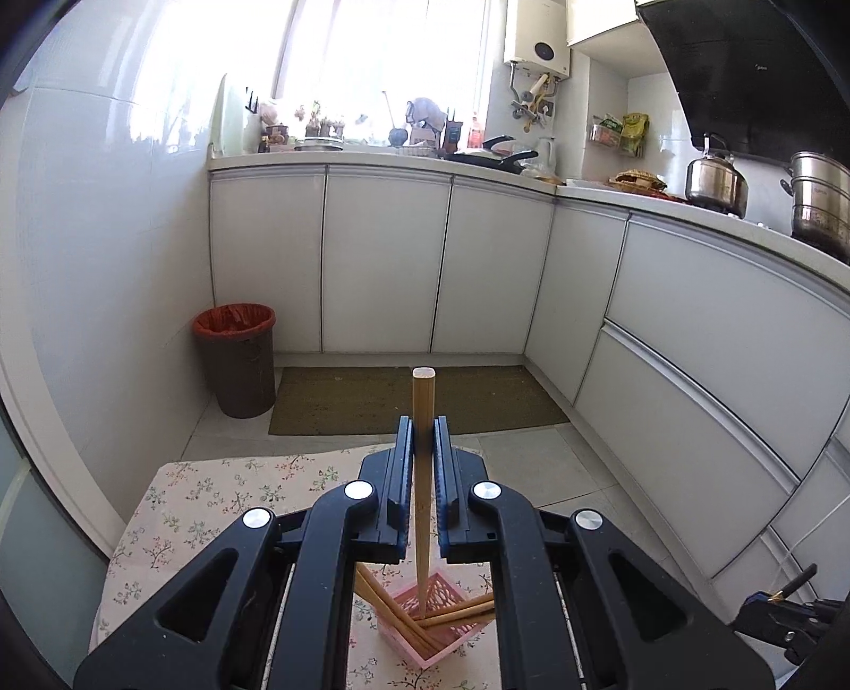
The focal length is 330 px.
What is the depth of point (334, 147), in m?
1.169
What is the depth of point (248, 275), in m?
0.944
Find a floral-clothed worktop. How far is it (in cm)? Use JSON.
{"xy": [176, 510], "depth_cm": 32.0}
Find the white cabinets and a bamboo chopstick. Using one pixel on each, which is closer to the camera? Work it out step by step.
White cabinets: pixel (383, 266), depth ≈ 103.3 cm
Bamboo chopstick: pixel (424, 425), depth ≈ 11.5 cm
Compare the depths: 11.5 < 103.3
Answer: bamboo chopstick
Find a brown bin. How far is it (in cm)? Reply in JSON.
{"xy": [237, 367], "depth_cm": 79.0}
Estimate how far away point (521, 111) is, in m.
1.285
